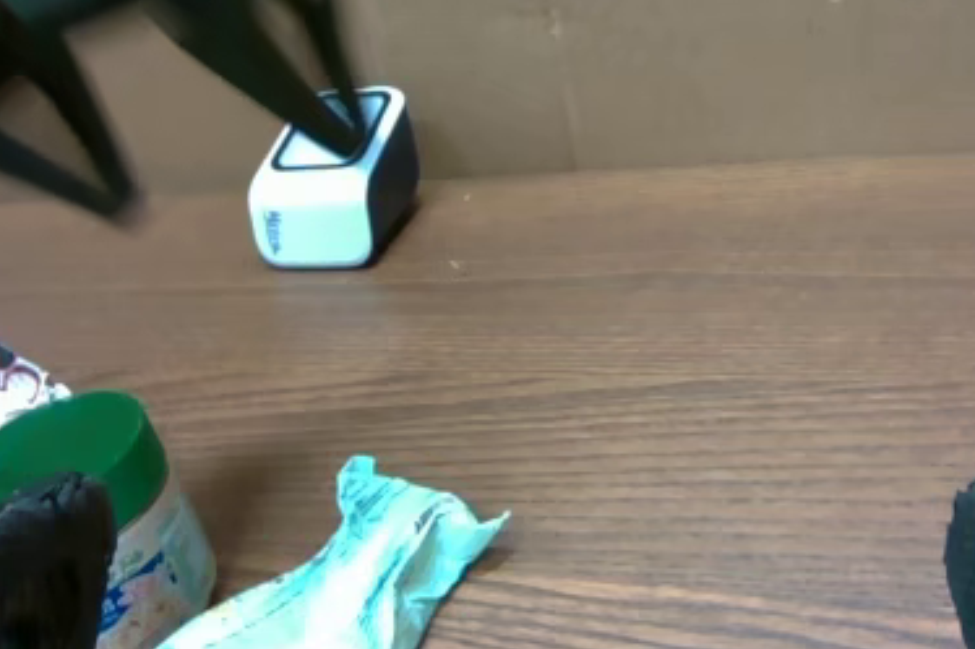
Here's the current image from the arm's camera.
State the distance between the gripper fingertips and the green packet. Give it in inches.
Roughly 8.7 inches.
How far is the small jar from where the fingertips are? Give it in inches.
Roughly 10.4 inches.
